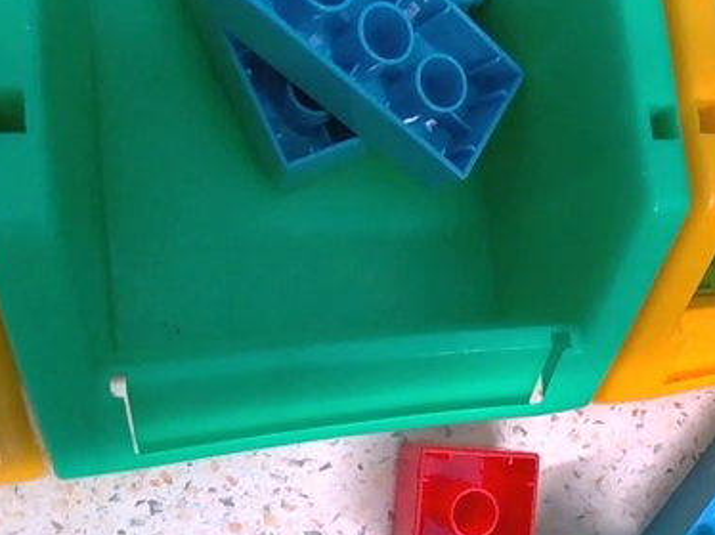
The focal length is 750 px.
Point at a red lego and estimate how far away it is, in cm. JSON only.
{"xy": [463, 501], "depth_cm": 18.8}
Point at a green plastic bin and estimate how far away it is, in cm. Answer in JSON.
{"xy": [195, 310], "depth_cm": 18.3}
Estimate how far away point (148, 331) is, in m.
0.179
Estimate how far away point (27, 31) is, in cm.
10.6
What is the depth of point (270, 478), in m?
0.190
